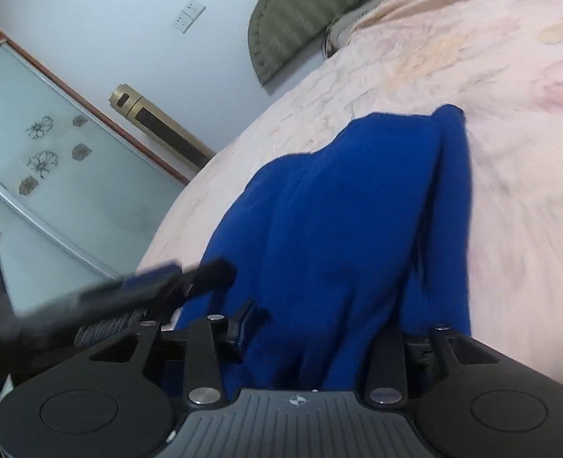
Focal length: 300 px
[request] Between the point at column 502, row 239 and the point at column 74, row 95, which is at greater depth?
[reply] point at column 74, row 95
[request] Between the point at column 132, row 290 and the point at column 140, row 435, which is at greater depth?
[reply] point at column 132, row 290
[request] Between the point at column 499, row 79 and the point at column 171, row 121, which is at greater depth?
[reply] point at column 171, row 121
[request] What depth would a depth sensor at the camera report for the point at column 170, row 45 in metres?
[reply] 1.236
[request] Next, the distance between the point at column 170, row 45 and the point at column 502, row 239. Measure in metres.
[reply] 1.585
